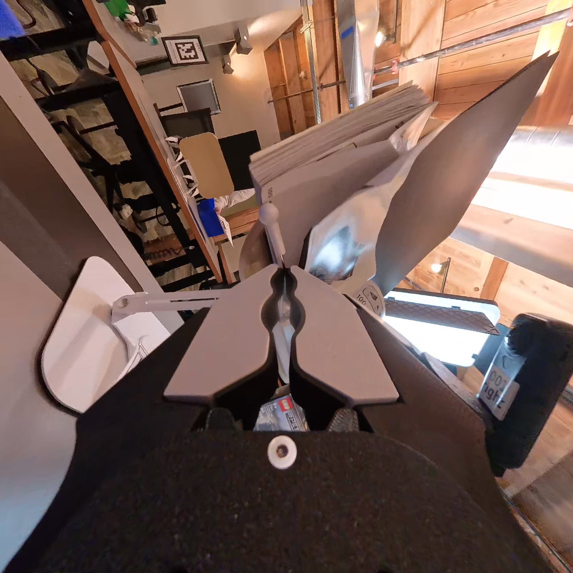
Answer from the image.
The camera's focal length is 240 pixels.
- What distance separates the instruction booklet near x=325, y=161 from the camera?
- 5.0 inches.
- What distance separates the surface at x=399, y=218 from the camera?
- 10.4 inches.
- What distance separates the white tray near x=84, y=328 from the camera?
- 7.8 inches.
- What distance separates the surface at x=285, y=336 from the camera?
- 7.3 inches.
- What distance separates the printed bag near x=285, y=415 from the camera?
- 24.0 inches.
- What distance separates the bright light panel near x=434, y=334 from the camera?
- 22.4 inches.
